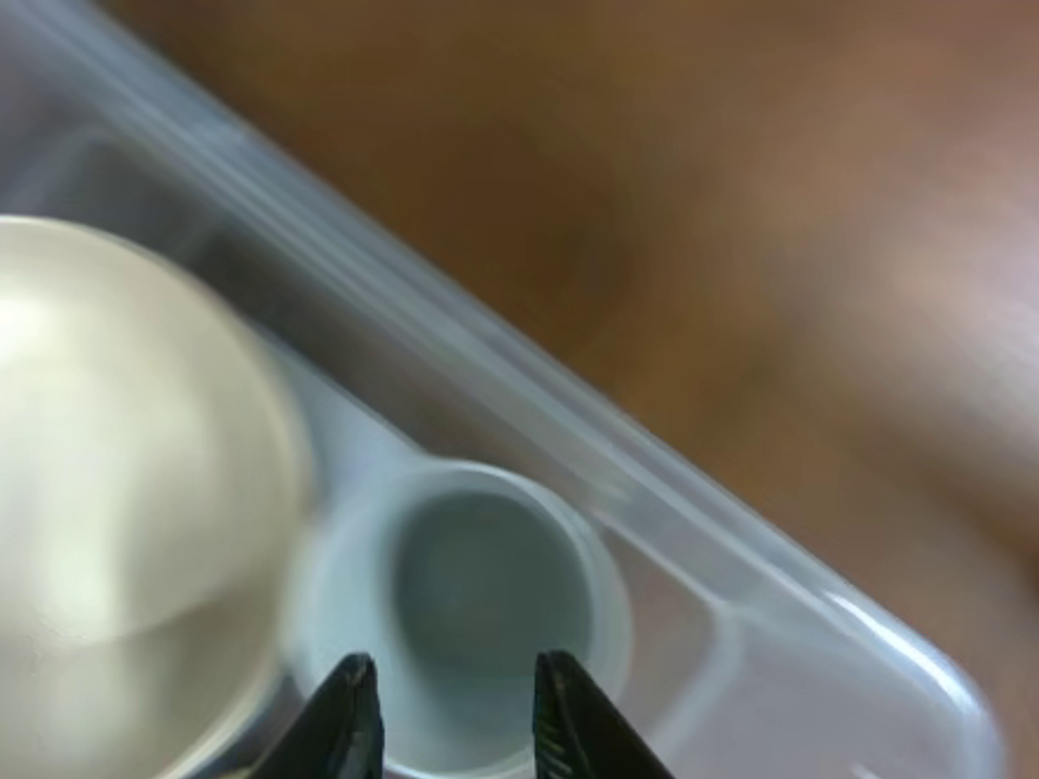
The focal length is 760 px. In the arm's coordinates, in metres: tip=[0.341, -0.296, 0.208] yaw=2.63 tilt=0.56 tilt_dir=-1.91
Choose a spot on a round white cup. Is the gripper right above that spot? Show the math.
Round white cup: pixel (458, 578)
Going straight down, the gripper lands at: (517, 561)
Error right in the image: about -0.023 m
Error up in the image: about -0.007 m
Image right, in the arm's axes = (cos(yaw), sin(yaw)) = (cos(2.63), sin(2.63)) = (-0.872, 0.490)
Image up, in the arm's axes = (-sin(yaw), cos(yaw)) = (-0.490, -0.872)
Move = error right * image right + error up * image up = -0.023 * (-0.872, 0.490) + (-0.007) * (-0.490, -0.872) = (0.023, -0.005) m
New position = tip + move = (0.341, -0.296) + (0.023, -0.005) = (0.364, -0.301) m
Length of the move = sqrt(0.023^2 + (-0.005)^2) = 0.024 m
Lined up (within 0.02 m)? 0.024 >= 0.02, so no
